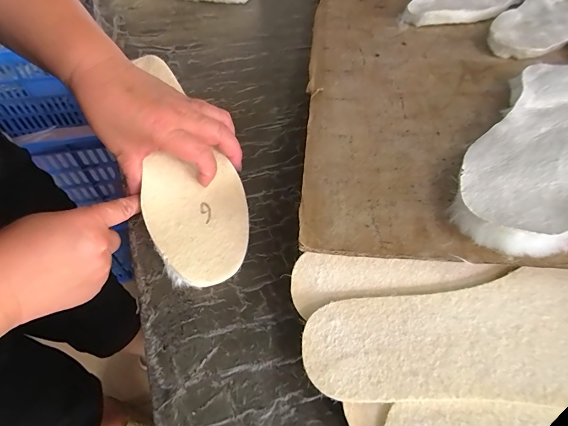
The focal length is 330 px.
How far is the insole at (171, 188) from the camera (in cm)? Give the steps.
Opposite edges: (146, 55), (221, 283)
Physical span ≈ 23.9 cm
Apparent span = √((221 - 146)² + (283 - 55)²) = 240 px
Depth = focal length · physical span / apparent span = 330 · 23.9 / 240 = 32.9 cm
